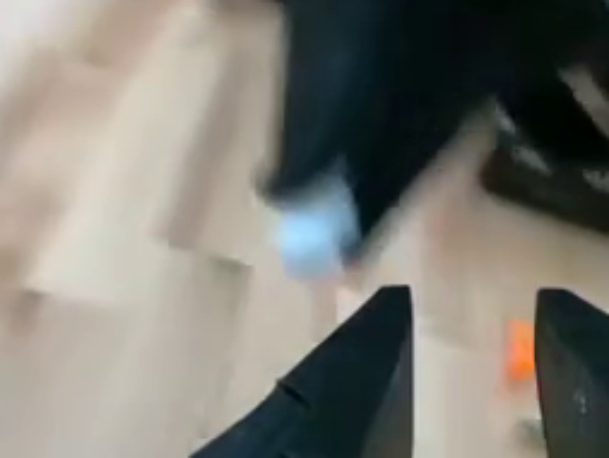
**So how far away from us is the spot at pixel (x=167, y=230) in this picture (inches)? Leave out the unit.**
15.0

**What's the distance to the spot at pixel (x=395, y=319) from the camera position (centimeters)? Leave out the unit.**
9.4

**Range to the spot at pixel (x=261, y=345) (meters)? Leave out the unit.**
0.343

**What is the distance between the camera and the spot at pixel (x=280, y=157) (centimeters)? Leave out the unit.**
15.2

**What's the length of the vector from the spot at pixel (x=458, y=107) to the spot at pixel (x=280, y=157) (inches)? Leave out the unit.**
1.5

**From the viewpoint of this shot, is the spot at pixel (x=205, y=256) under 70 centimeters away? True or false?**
true

